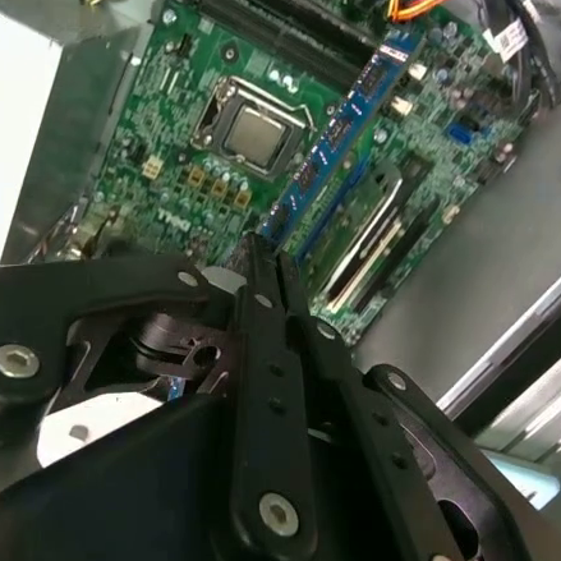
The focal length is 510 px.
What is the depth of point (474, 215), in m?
0.351
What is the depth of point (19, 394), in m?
0.068
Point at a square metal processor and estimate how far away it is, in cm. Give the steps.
Pixel: (256, 136)
Edge pixels: (232, 126), (278, 147)
Size in pixels = √((278 − 232)² + (147 − 126)²) = 51 px
Physical size ≈ 3.5 cm
Distance = focal length × physical size ÷ size in pixels = 510 × 3.5 ÷ 51 = 35.0 cm
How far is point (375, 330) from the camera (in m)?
0.415
